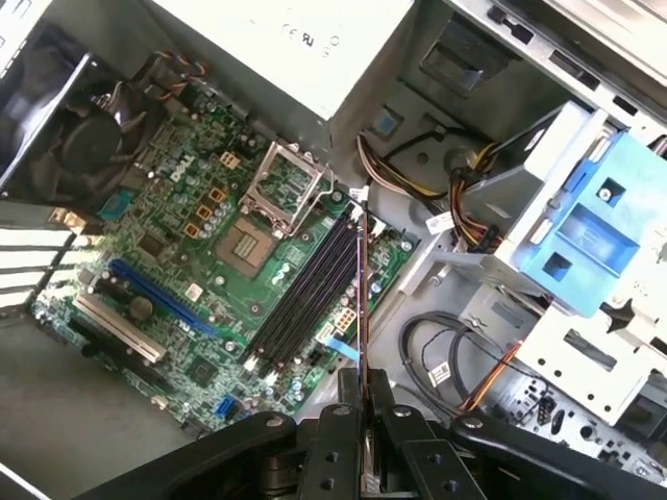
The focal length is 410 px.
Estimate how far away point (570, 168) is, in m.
0.201
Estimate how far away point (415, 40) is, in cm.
26.5
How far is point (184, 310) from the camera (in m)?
0.342
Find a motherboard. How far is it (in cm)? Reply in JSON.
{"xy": [214, 296], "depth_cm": 35.3}
